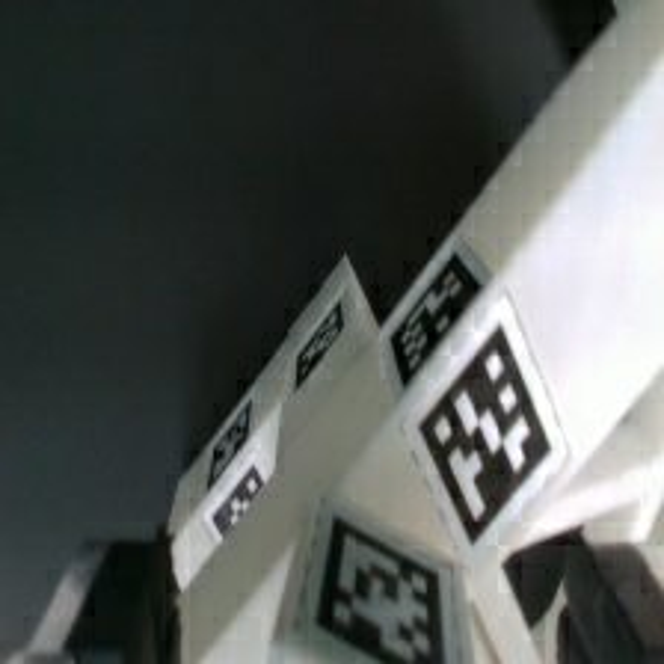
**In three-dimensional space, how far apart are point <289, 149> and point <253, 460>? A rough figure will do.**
7 centimetres

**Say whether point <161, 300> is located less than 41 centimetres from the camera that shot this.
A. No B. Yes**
B

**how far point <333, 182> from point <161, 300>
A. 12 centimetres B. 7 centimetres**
B

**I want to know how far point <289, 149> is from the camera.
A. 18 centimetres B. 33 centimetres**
A

